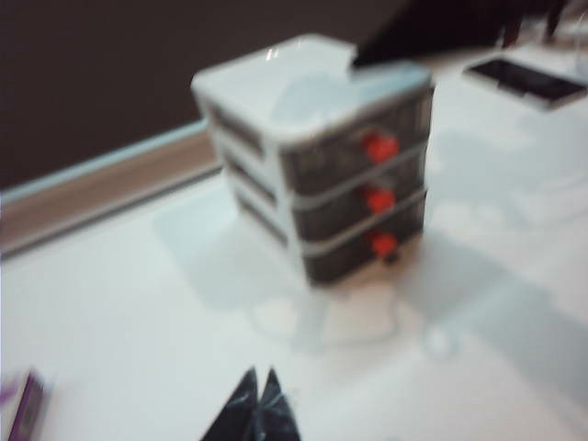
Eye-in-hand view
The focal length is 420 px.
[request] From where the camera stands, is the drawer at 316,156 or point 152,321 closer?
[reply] The drawer at 316,156, by the look of it.
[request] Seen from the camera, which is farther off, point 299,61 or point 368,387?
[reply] Farther: point 299,61
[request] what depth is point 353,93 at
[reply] Around 11.9 inches.
